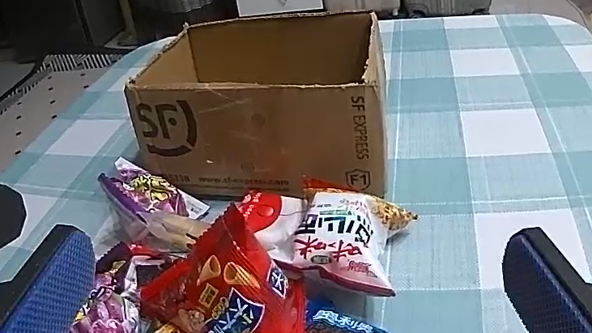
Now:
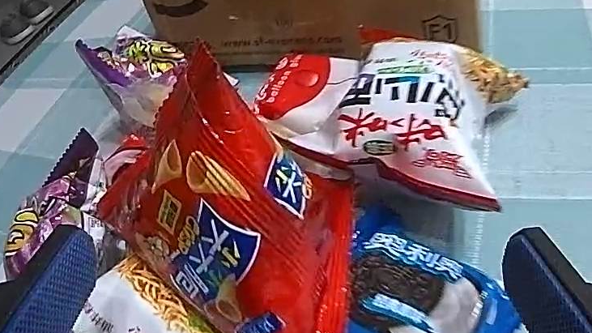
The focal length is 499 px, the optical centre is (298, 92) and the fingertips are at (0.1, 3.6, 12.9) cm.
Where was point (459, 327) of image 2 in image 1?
out of view
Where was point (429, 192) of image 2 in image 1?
[351, 286]
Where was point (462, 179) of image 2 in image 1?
[372, 278]
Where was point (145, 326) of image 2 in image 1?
out of view
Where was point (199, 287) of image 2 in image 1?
out of view
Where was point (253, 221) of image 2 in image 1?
[261, 299]
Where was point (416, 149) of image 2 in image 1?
[343, 260]
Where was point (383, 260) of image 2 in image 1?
[325, 325]
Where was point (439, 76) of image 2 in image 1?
[357, 216]
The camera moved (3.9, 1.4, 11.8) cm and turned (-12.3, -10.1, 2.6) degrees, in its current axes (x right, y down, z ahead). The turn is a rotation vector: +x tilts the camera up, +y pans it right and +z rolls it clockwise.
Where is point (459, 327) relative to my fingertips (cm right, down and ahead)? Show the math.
Match in image 1: out of view, so can't triangulate
Depth by eye ~ 13.7 cm
Right of the camera ~ 5.0 cm
Down from the camera ~ 7.3 cm
Offset = (right, down, depth) - fingertips = (5.0, 7.3, 13.7) - (0.1, 3.6, 12.9) = (4.9, 3.7, 0.8) cm
Would closing now pinch that exact spot? no
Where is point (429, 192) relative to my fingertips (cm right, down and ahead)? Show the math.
Match in image 1: (351, 286)
Lens distortion: too large to triangulate
Depth by eye ~ 17.2 cm
Right of the camera ~ 4.7 cm
Down from the camera ~ 3.6 cm
Offset = (right, down, depth) - fingertips = (4.7, 3.6, 17.2) - (0.1, 3.6, 12.9) = (4.6, 0.0, 4.3) cm
Would closing now pinch that exact spot? no
